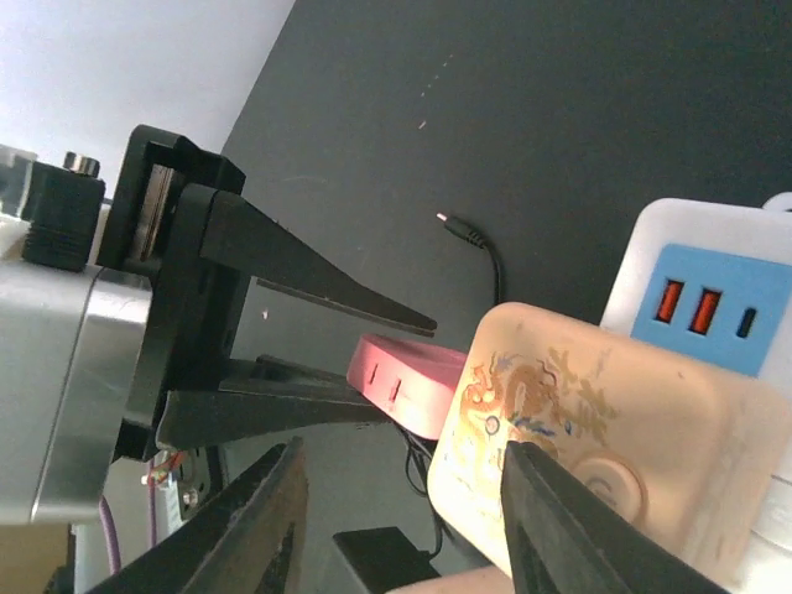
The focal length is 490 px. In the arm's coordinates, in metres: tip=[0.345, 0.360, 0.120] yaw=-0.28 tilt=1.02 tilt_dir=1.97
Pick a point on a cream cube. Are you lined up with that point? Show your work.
Cream cube: pixel (594, 446)
Where the gripper would land, going straight down: (482, 462)
Offset right in the picture ≈ 0.028 m
Offset up in the picture ≈ 0.005 m
Picture right, in the arm's axes = (cos(yaw), sin(yaw)) = (cos(-0.28), sin(-0.28)) = (0.961, -0.276)
Picture up, in the arm's axes = (-sin(yaw), cos(yaw)) = (0.276, 0.961)
Move = offset right × picture right + offset up × picture up = 0.028 × (0.961, -0.276) + 0.005 × (0.276, 0.961) = (0.028, -0.003) m
New position = tip + move = (0.345, 0.360) + (0.028, -0.003) = (0.373, 0.357) m
Length of the move = √(0.028² + (-0.003)²) = 0.028 m
Lined up (within 0.02 m)? 0.028 ≥ 0.02, so no
